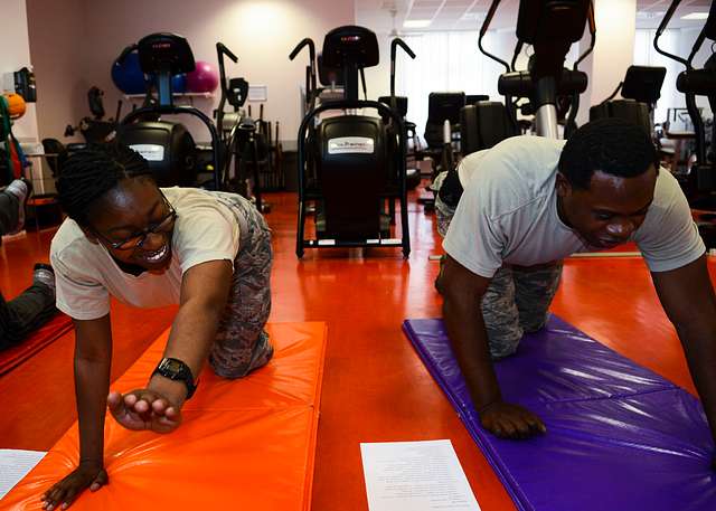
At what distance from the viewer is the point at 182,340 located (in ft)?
3.33

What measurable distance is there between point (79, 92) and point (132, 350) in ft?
25.5

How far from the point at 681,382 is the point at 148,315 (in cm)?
240

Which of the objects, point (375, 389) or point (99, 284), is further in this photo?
point (375, 389)

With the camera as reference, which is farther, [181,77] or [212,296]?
[181,77]

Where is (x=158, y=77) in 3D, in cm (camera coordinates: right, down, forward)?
(-141, -126, 396)

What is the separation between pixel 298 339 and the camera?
2.26 metres

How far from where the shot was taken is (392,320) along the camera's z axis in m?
2.71

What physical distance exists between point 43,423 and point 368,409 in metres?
1.04

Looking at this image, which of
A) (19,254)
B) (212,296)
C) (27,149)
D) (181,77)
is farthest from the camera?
(181,77)

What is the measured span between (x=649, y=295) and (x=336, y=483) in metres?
2.30

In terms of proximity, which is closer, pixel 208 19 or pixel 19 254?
pixel 19 254

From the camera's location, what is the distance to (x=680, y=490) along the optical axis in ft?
4.21

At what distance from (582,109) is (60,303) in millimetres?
8241

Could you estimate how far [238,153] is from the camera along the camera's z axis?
5473 mm

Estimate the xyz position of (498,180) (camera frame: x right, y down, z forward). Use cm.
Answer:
(36, -19, 143)

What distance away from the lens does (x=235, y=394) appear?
178 cm

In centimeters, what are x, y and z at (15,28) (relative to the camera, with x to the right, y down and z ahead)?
(-354, -234, 577)

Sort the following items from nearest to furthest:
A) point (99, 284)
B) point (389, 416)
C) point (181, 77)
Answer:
point (99, 284) < point (389, 416) < point (181, 77)

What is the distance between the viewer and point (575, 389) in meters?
1.82

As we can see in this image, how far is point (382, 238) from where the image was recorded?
4.22 meters

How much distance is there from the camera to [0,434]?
5.63 feet

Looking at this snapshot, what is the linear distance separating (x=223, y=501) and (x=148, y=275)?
1.84 ft
